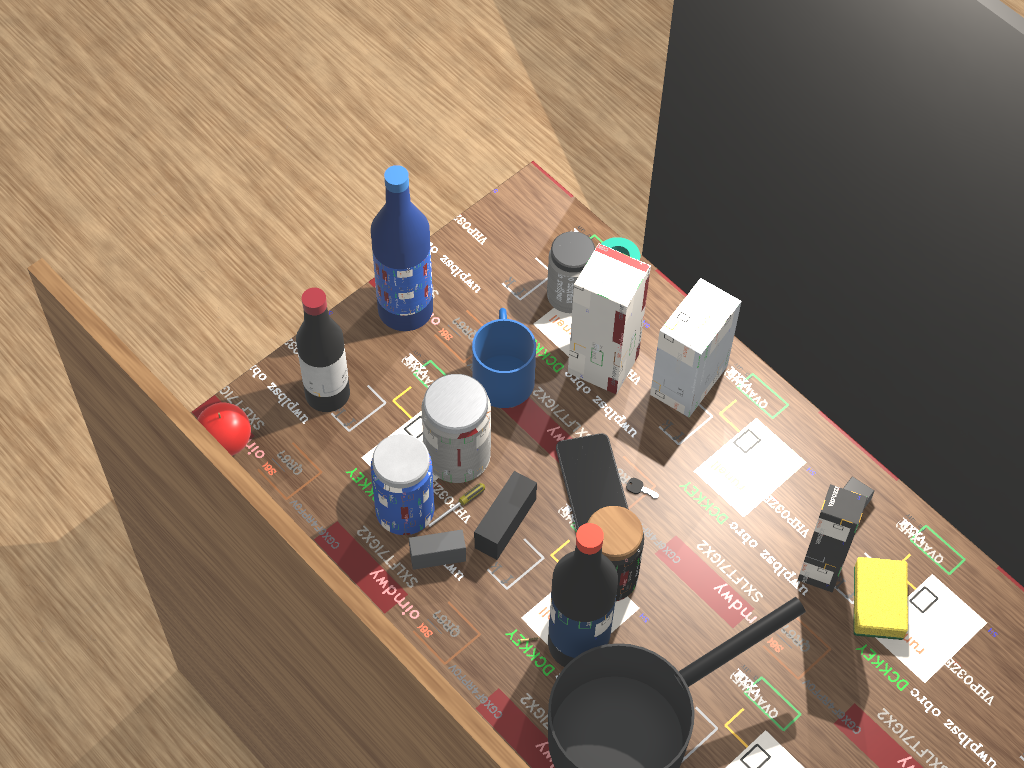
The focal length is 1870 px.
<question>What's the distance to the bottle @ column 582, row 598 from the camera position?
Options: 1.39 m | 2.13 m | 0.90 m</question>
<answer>2.13 m</answer>
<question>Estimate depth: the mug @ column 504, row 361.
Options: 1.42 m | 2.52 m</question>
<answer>2.52 m</answer>
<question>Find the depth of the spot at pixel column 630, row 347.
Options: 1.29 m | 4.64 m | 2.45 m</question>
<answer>2.45 m</answer>
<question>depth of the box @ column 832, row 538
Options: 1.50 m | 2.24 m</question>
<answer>2.24 m</answer>
